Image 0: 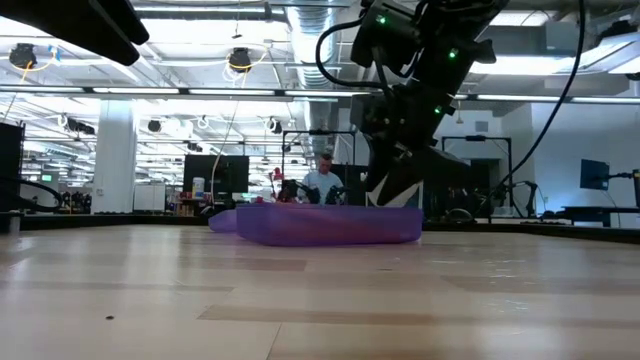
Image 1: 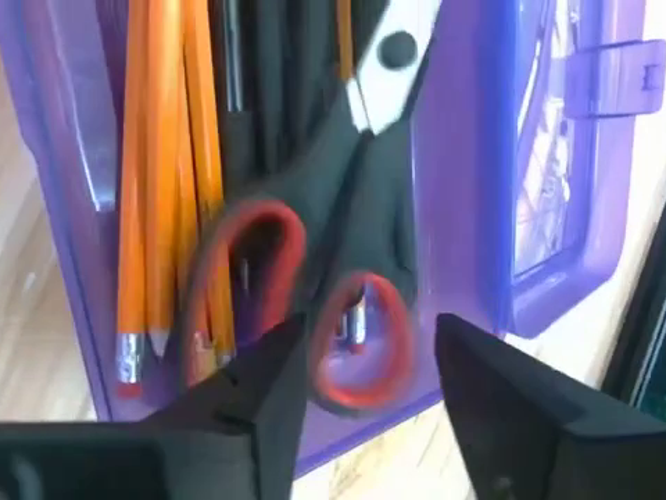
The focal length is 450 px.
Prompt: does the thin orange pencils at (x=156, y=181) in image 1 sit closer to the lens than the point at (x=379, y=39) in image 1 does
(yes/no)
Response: yes

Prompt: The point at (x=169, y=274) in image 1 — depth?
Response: roughly 119 mm

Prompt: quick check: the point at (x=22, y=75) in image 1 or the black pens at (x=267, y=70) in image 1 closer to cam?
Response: the point at (x=22, y=75) in image 1

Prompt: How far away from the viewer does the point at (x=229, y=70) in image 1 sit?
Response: roughly 124 mm

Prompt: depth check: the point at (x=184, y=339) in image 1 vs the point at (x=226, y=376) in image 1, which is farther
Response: the point at (x=184, y=339) in image 1

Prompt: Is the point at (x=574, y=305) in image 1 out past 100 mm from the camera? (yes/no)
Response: yes

